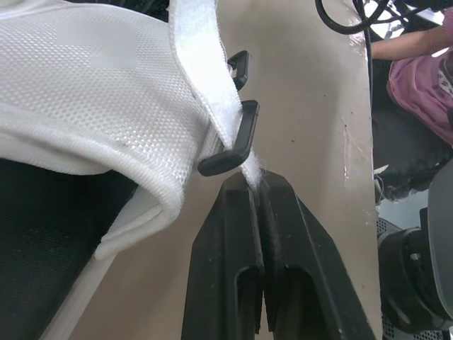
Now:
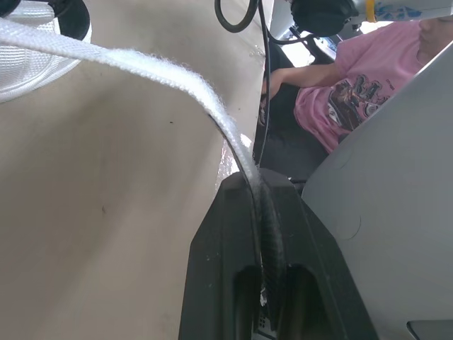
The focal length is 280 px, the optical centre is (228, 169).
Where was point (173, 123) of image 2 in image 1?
[295, 144]
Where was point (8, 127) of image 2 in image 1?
hidden
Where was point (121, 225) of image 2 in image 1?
hidden
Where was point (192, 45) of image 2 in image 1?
[295, 54]
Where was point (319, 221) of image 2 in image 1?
on the gripper
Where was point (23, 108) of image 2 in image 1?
hidden
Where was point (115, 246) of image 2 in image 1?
hidden
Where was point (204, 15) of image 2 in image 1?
[299, 16]
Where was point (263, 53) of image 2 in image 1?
[363, 40]
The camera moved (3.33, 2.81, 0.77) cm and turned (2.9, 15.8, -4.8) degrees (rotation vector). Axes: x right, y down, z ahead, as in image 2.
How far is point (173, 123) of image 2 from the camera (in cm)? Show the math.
In image 1: (295, 144)
Lens distortion: small
Without the rotation = (295, 144) rotated by (-2.9, -15.8, 4.8) degrees = (218, 161)
Parallax in x = 218 − 173 = 45 px
Pixels from centre = 218 − 228 = -10 px
Depth = (focal length × move right − pixels from centre × move ahead) / parallax = (280 × 3.33 − (-10) × 0.77) / 45 = (932.4 − (-7.7)) / 45 = 940.1 / 45 = 20.9 cm
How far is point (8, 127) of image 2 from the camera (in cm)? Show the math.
In image 1: hidden, so can't triangulate
Depth by eye ≈ 13.3 cm
